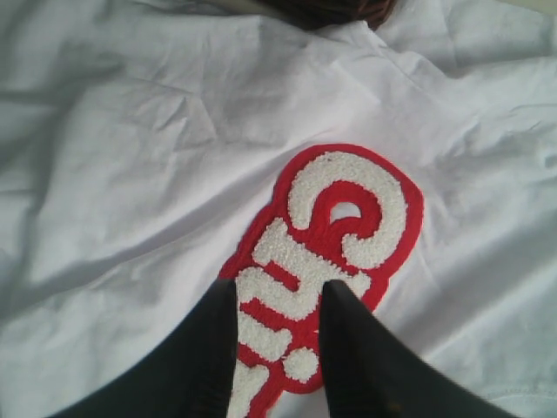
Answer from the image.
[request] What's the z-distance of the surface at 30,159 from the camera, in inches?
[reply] 10.1 in
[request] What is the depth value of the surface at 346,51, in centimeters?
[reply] 27.4 cm
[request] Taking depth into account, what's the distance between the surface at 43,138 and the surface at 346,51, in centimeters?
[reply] 19.4 cm
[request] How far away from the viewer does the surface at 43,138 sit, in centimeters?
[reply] 25.9 cm
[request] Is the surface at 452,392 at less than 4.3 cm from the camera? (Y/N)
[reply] N
